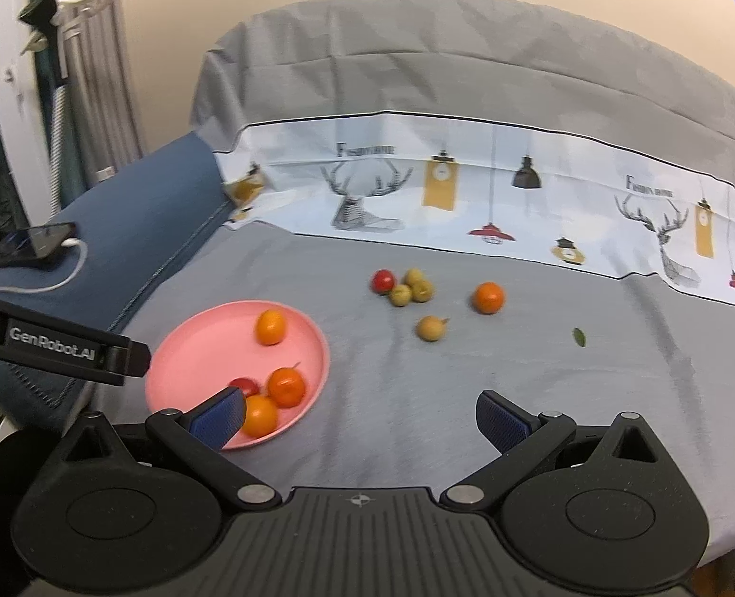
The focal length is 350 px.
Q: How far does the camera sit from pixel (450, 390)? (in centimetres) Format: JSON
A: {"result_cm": 34.1}
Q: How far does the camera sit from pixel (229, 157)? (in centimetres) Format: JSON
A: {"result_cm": 60.2}
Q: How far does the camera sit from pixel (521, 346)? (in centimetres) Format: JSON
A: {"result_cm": 38.1}
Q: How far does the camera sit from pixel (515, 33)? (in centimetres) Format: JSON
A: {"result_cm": 49.5}
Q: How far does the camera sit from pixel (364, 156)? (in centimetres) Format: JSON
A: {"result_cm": 64.2}
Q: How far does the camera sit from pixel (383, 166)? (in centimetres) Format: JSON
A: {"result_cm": 63.5}
